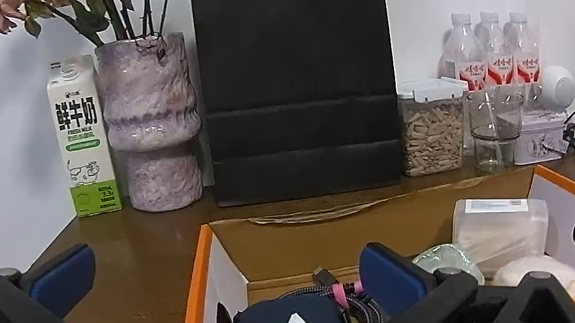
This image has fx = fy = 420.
Between the black paper bag @ (x=294, y=48) and the milk carton @ (x=71, y=91), the tinier object in reality is the milk carton.
In this photo, the way the orange-edged cardboard box @ (x=248, y=259) must go, left or right, to reach the milk carton @ (x=71, y=91) is left.
Left/right direction to push the milk carton @ (x=71, y=91) to the black paper bag @ (x=294, y=48): right.
toward the orange-edged cardboard box @ (x=248, y=259), the camera-relative depth direction for the black paper bag @ (x=294, y=48): closer
Relative to the orange-edged cardboard box @ (x=248, y=259), the milk carton @ (x=71, y=91) in camera depth is farther.
The way the orange-edged cardboard box @ (x=248, y=259) must go, vertically in the frame, to land at the milk carton @ (x=71, y=91) is up.
